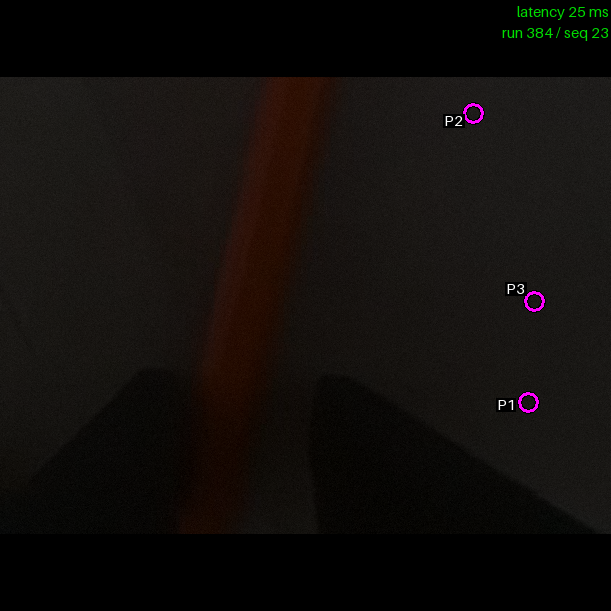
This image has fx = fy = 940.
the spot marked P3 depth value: 4.3 in
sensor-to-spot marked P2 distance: 4.1 in
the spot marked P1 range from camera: 4.4 in
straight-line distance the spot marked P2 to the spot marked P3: 0.9 in
